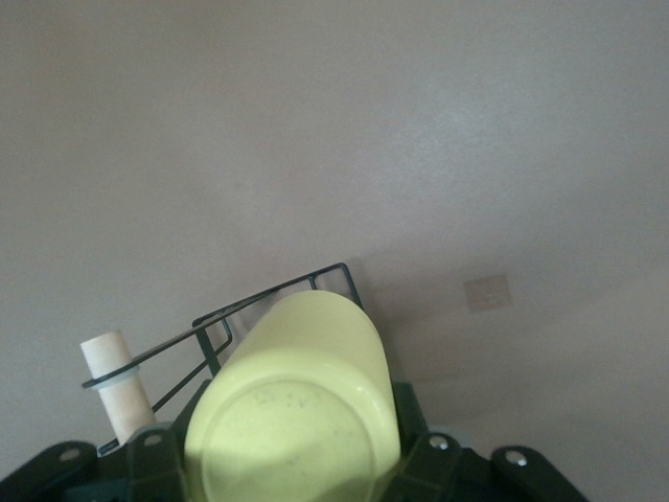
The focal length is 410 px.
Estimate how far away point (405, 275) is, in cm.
29.6
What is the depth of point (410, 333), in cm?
29.9
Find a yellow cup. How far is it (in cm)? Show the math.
Pixel: (294, 424)
Edge pixels: (203, 396), (391, 396)
Apparent size = 391 − 203 = 188 px
True size ≈ 5.4 cm
Depth = focal length × true size ÷ apparent size = 410 × 5.4 ÷ 188 = 11.8 cm
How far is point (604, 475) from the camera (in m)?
0.28
